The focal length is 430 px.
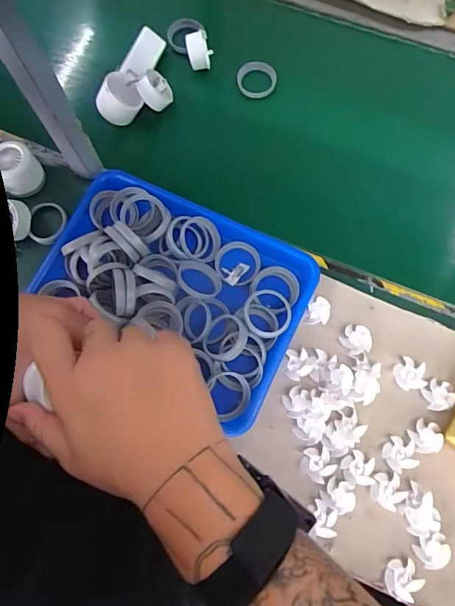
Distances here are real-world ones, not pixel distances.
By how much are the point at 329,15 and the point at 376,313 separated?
0.542 metres

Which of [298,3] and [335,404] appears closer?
[335,404]

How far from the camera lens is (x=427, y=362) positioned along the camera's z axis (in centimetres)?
53.7

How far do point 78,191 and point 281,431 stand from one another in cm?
44.4

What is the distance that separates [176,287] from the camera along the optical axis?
0.545 meters

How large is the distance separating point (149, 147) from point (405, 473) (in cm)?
63.8

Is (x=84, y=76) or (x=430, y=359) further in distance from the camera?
(x=84, y=76)

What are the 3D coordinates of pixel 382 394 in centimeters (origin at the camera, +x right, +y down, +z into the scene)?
(19.3, 11.4, 53.3)

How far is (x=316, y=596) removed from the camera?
0.688 ft

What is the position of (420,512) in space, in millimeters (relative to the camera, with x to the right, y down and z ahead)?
(217, 236, 481)

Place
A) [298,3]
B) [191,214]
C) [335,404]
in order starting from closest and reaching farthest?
[335,404]
[191,214]
[298,3]

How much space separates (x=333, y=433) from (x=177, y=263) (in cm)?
29.1

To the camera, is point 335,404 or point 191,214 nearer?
point 335,404

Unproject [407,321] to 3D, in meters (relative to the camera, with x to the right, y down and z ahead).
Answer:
(0.235, 0.024, 0.558)

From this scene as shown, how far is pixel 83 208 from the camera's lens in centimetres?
61.7

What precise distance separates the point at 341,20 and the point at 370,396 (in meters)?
0.635

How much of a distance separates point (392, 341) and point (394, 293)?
6.7 centimetres

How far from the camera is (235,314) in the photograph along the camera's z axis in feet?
1.774

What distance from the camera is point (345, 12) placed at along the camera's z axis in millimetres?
728

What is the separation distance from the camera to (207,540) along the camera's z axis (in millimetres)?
221

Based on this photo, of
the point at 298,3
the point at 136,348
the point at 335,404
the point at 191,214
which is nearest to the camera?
the point at 136,348

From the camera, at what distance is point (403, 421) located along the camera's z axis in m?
0.522

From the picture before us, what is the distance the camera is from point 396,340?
1.810ft
